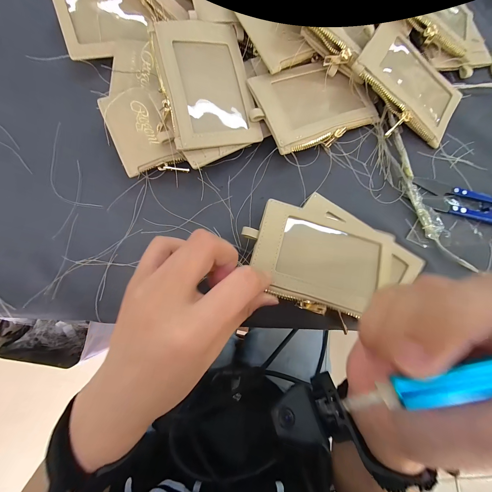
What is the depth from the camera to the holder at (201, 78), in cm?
18.8
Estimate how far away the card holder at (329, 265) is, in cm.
17.3
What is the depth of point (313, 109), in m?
0.199
